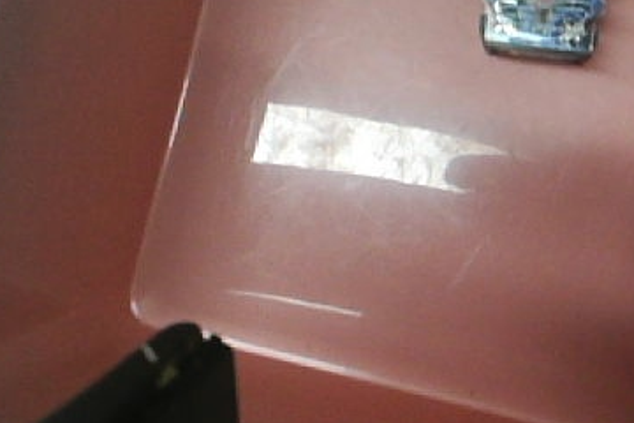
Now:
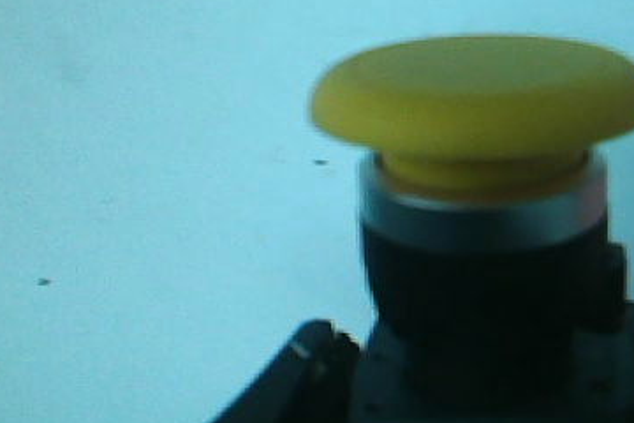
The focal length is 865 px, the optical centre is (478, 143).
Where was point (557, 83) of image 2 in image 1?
moved
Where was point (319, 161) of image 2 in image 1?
out of view
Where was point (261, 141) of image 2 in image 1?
out of view
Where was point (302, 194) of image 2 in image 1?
out of view
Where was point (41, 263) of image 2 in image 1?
out of view
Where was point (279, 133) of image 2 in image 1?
out of view
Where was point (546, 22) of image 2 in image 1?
out of view
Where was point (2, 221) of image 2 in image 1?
out of view
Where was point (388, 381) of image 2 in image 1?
on the gripper
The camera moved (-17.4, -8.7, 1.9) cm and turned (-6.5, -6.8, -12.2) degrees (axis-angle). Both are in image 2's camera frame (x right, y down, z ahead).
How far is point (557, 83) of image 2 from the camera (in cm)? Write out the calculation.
Match in image 1: it moved, so can't triangulate
Estimated depth ≈ 8.7 cm
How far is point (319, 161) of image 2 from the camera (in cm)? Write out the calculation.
Match in image 1: out of view, so can't triangulate
Estimated depth ≈ 30.1 cm
